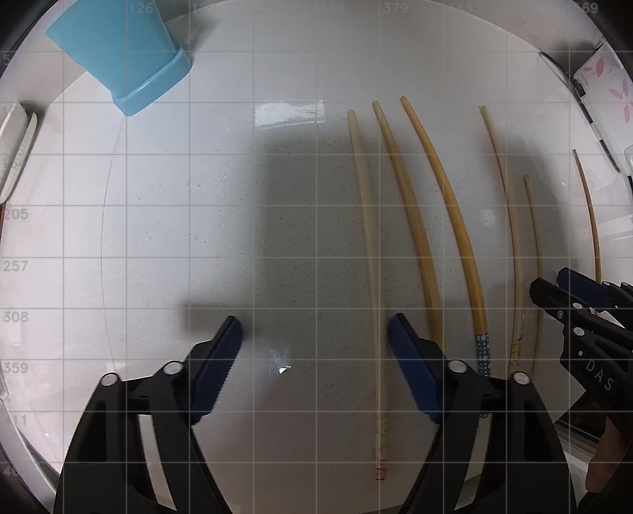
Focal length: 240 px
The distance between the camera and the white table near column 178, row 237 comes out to 12.5 cm.
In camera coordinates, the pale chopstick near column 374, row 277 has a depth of 12.1 cm.
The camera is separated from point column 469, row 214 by 12.4 cm.
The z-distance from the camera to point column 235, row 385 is 11.6 cm.
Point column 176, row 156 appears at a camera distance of 13.0 cm.
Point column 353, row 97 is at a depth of 13.3 cm.
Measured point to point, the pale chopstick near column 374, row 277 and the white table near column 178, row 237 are 11.1 cm apart.
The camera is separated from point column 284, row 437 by 11.3 cm.
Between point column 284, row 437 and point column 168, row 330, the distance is 9.2 cm.
